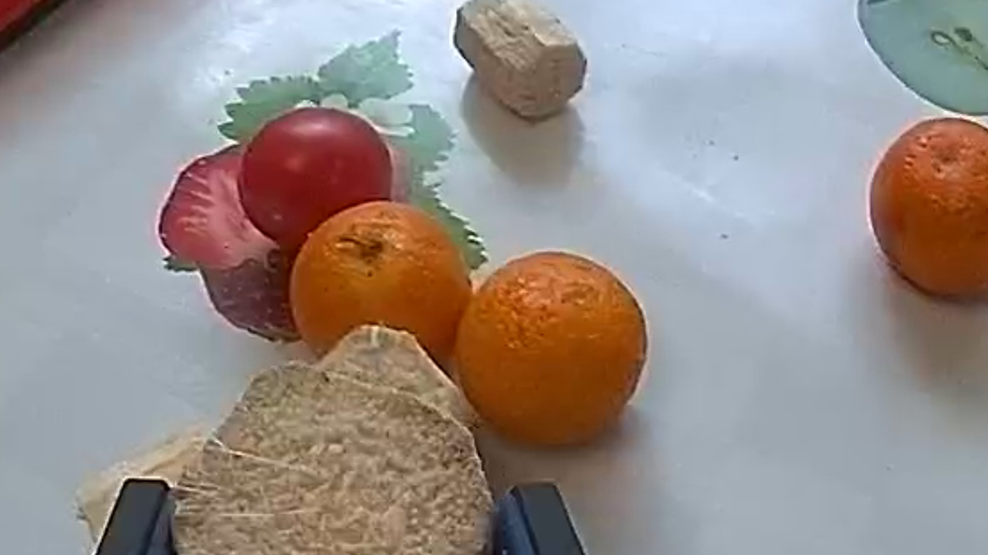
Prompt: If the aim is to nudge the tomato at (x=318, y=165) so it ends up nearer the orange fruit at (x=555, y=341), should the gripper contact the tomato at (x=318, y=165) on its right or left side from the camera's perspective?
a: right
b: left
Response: b

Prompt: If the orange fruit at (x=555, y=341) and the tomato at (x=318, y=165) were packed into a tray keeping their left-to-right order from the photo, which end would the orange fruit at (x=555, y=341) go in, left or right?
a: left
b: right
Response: b

